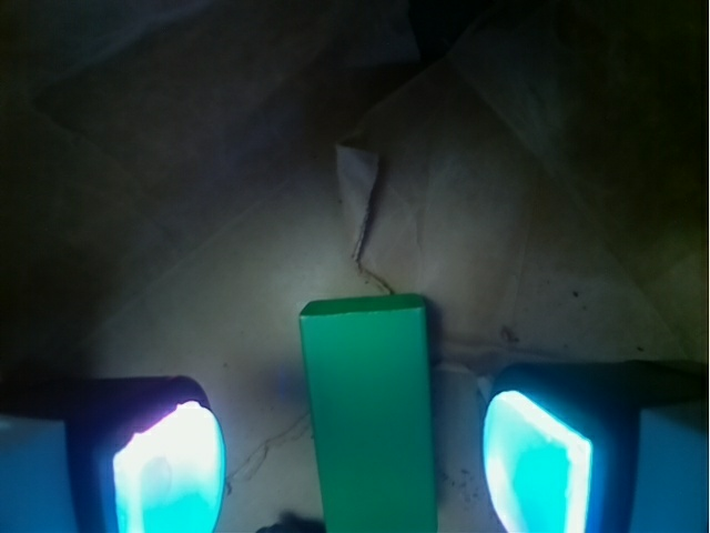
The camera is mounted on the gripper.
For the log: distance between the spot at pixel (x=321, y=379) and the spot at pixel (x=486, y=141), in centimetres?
Roughly 7.8 centimetres.
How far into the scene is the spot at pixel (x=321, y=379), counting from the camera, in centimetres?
It's 9.0 centimetres away.
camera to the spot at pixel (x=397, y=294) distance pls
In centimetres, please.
Approximately 10.0 centimetres.
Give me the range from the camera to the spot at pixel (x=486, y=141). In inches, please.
It's 3.9 inches away.
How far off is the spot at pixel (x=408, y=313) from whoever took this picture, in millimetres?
The spot at pixel (x=408, y=313) sits about 86 millimetres away.
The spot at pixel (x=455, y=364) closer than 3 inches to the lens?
no
